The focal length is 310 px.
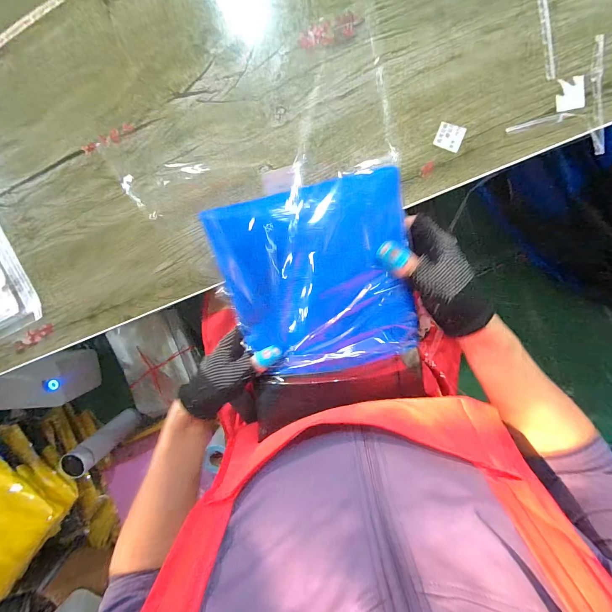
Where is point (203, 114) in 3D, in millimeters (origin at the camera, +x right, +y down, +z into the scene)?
(-124, -233, 375)

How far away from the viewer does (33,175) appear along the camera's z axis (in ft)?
1.319

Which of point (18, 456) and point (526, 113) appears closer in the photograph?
point (526, 113)

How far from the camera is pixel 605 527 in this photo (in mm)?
235

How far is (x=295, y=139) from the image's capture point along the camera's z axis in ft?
1.214

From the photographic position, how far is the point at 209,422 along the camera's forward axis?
37.1cm

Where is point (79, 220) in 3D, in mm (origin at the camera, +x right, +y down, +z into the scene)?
(-296, -112, 403)

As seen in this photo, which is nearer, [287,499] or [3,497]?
[287,499]

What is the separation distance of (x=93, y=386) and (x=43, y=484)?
0.272 m

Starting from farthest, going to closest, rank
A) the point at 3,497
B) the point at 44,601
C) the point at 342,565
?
1. the point at 44,601
2. the point at 3,497
3. the point at 342,565

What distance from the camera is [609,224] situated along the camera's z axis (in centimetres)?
45.9

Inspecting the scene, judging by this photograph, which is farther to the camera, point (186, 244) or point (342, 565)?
point (186, 244)

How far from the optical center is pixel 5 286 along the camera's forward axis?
0.415 meters

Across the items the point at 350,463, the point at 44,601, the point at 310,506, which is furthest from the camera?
the point at 44,601

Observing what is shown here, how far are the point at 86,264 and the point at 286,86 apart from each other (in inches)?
13.34

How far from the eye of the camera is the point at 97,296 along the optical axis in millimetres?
413

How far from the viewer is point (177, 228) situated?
39.6cm

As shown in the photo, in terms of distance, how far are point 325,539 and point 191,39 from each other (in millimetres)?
510

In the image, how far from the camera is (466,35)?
0.342m

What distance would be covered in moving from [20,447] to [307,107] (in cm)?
94.4

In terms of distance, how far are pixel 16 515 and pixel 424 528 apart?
87.8 cm

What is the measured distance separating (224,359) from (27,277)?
1.006 ft

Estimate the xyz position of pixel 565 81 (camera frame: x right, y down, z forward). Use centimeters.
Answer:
(28.9, -25.0, 34.3)
